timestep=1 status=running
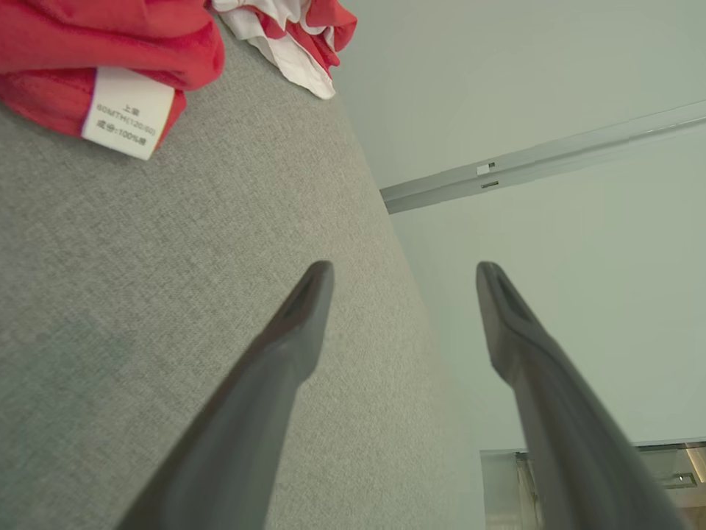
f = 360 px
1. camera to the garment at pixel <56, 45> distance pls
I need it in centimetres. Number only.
9.7
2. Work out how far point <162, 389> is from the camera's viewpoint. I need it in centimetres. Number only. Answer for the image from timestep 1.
14.4
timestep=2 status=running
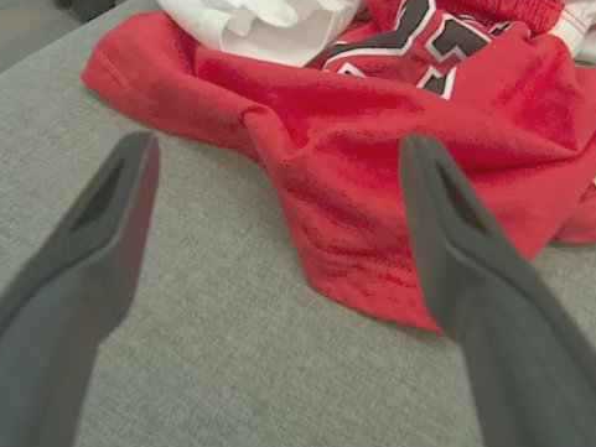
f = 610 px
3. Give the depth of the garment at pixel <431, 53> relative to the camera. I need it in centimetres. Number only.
24.5
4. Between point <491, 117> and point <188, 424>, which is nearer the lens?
point <188, 424>
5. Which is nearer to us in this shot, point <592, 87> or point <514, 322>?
point <514, 322>
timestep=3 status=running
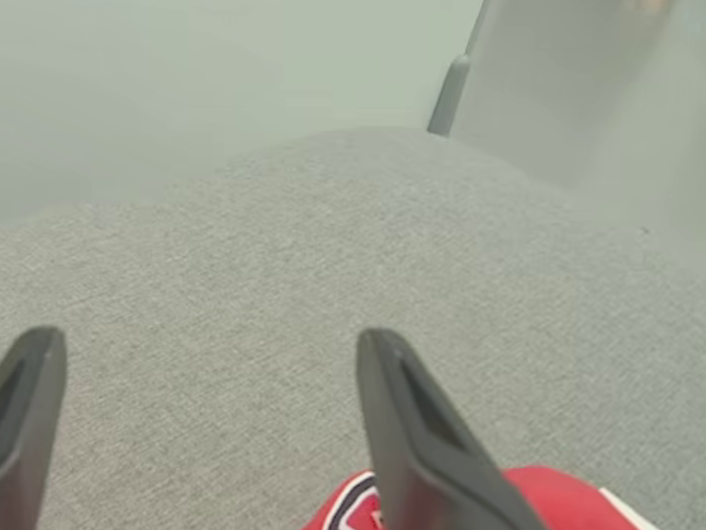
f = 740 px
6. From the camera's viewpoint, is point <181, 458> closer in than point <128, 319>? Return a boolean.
true
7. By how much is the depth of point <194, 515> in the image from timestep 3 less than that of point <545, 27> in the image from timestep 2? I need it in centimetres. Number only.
6.6
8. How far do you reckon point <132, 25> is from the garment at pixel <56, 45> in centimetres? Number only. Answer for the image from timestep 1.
2.3
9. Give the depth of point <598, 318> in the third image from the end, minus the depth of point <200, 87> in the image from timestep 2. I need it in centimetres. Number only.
55.5
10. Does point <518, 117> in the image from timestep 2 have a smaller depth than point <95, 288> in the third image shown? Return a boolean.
true
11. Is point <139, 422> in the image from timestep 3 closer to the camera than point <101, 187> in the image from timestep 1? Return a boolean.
false
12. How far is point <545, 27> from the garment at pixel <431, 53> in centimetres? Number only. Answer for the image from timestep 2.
8.1
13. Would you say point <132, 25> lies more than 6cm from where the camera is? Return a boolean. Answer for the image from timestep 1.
true
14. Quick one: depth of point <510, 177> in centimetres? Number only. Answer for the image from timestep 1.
65.0
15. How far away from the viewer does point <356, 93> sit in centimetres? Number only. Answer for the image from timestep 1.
63.0
